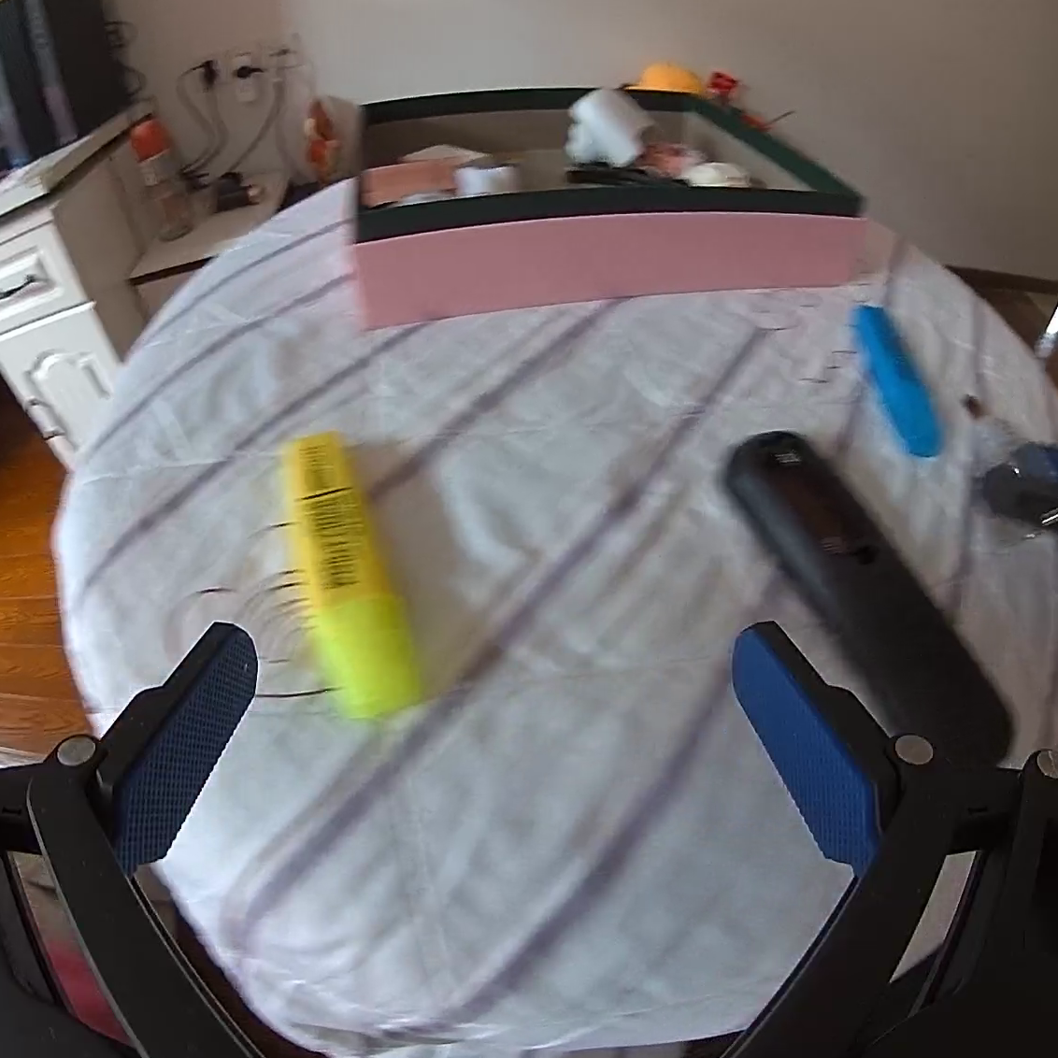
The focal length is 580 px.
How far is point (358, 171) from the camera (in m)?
0.28
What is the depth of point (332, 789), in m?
0.13
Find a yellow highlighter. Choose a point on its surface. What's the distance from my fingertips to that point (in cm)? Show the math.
Where the fingertips would meet: at (488, 611), depth: about 13.1 cm
Yellow highlighter: at (349, 576), depth: about 15.9 cm
Ahead = object depth - fingertip depth = 15.9 - 13.1 = 2.8 cm
Right of the fingertips: about -4.0 cm
Down from the fingertips: about -0.2 cm
Straight-line distance = sqrt(ahead^2 + right^2 + down^2) = sqrt(2.8^2 + (-4.0)^2 + (-0.2)^2) = 4.9 cm
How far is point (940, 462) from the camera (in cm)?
19.5
